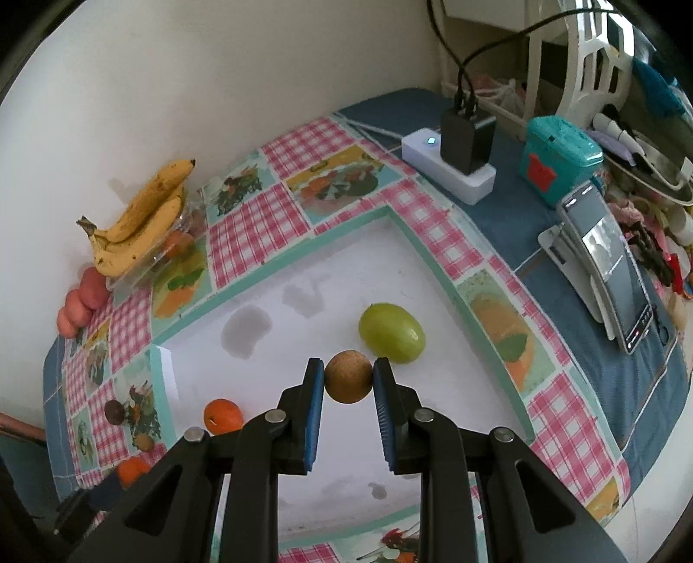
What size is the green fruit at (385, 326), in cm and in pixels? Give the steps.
Actual size ≈ 5.0 cm
Endpoints: (367, 308), (416, 358)
Size in pixels = sqrt((416 - 367)^2 + (358 - 308)^2) = 70 px
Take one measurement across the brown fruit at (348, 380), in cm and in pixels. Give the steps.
Actual size ≈ 2.5 cm
Endpoints: (348, 350), (348, 403)
Size in pixels = 403 - 350 = 53 px
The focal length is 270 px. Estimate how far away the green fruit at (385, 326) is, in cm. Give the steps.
Distance = focal length * actual size / size in pixels = 270 * 5.0 / 70 = 19.3 cm
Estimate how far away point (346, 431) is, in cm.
19.0
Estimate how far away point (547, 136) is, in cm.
17.1
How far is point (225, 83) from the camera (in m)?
0.28
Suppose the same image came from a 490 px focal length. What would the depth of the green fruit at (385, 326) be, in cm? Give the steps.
Distance = focal length * actual size / size in pixels = 490 * 5.0 / 70 = 35.0 cm
